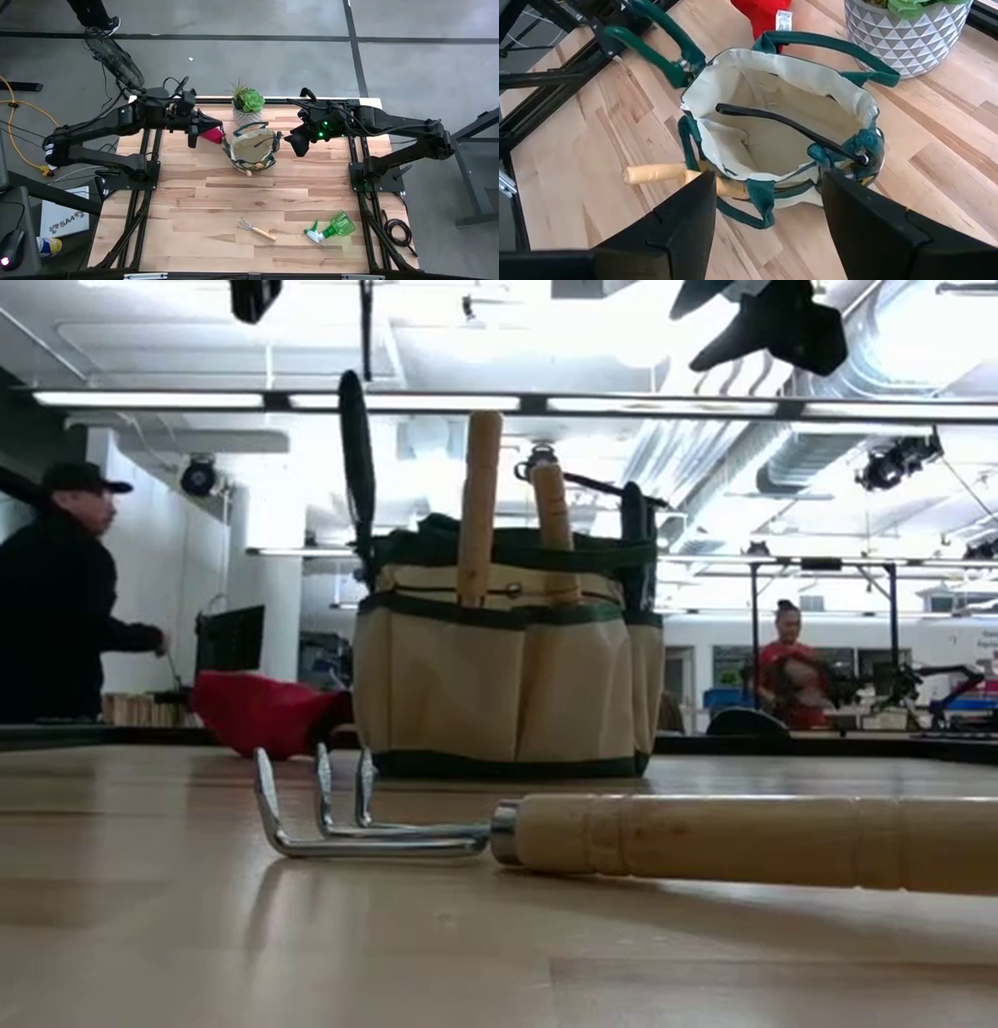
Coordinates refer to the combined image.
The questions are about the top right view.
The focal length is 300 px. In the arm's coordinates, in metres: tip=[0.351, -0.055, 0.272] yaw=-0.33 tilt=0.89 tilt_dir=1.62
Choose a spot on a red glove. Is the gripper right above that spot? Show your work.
Red glove: at (762, 0)
Spot straight below the gripper: (858, 245)
Gap right in the image ≈ -0.076 m
Gap up in the image ≈ 0.336 m
Image right, in the arm's axes = (cos(yaw), sin(yaw)) = (cos(-0.33), sin(-0.33)) = (0.946, -0.324)
Image up, in the arm's axes = (-sin(yaw), cos(yaw)) = (0.324, 0.946)
Move = gap right · image right + gap up · image up = -0.076 · (0.946, -0.324) + 0.336 · (0.324, 0.946) = (0.037, 0.342) m
New position = tip + move = (0.351, -0.055) + (0.037, 0.342) = (0.388, 0.287) m
Length of the move = √(0.037² + 0.342²) = 0.344 m
Lined up (within 0.02 m)? 0.344 ≥ 0.02, so no
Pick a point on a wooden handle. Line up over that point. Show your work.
Wooden handle: at (660, 173)
Spot straight below the gripper: (858, 245)
Gap right in the image ≈ -0.148 m
Gap up in the image ≈ 0.054 m
Image right, in the arm's axes = (cos(yaw), sin(yaw)) = (cos(-0.33), sin(-0.33)) = (0.946, -0.324)
Image up, in the arm's axes = (-sin(yaw), cos(yaw)) = (0.324, 0.946)
Move = gap right · image right + gap up · image up = -0.148 · (0.946, -0.324) + 0.054 · (0.324, 0.946) = (-0.123, 0.099) m
New position = tip + move = (0.351, -0.055) + (-0.123, 0.099) = (0.228, 0.044) m
Length of the move = √((-0.123)² + 0.099²) = 0.158 m
Lined up to begin with (within 0.02 m)? 0.158 ≥ 0.02, so no
